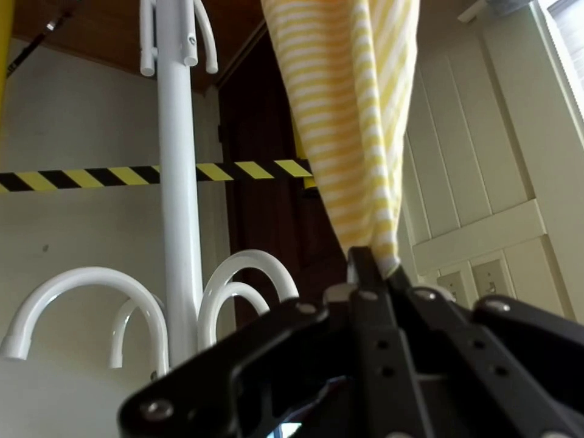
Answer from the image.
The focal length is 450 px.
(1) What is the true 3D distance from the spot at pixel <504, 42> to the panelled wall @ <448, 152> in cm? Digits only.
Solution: 28
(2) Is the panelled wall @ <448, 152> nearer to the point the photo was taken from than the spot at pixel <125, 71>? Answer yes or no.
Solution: Yes
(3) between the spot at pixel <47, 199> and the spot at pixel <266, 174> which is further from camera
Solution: spot at pixel <47, 199>
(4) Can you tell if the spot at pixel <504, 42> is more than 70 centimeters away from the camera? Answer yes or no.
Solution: Yes
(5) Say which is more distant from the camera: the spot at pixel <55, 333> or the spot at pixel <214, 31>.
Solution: spot at pixel <214, 31>
